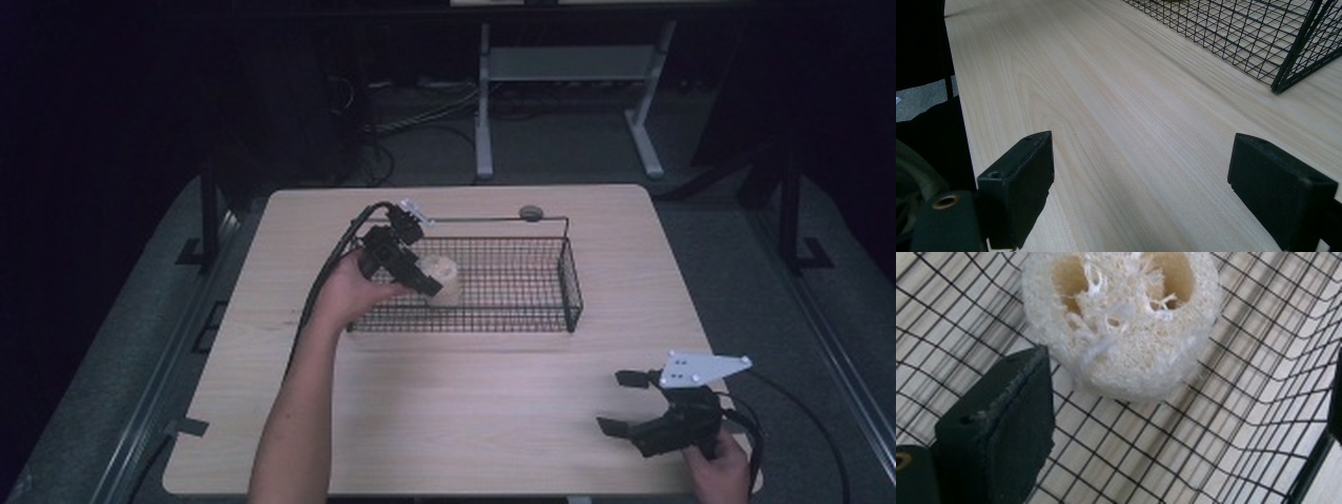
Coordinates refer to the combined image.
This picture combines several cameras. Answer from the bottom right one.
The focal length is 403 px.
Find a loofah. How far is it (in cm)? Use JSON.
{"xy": [1120, 300], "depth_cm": 12.1}
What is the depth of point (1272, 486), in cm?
19.4
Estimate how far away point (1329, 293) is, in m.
0.220
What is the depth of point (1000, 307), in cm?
19.9
